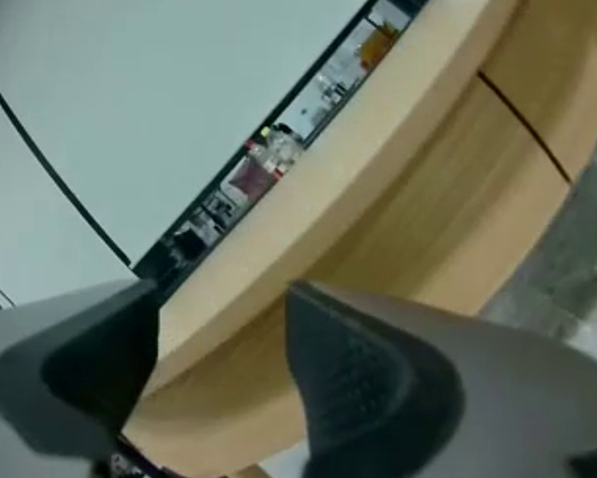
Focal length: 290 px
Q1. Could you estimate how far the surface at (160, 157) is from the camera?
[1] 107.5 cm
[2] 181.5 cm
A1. [1]

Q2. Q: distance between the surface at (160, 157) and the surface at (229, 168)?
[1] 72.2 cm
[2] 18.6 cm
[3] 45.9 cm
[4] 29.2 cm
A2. [4]

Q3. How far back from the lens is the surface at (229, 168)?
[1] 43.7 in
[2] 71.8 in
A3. [1]

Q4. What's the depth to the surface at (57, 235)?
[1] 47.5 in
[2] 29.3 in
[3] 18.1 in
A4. [1]

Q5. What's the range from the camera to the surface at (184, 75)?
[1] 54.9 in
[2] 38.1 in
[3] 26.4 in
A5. [2]

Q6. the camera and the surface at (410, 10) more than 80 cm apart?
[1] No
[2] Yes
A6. [2]

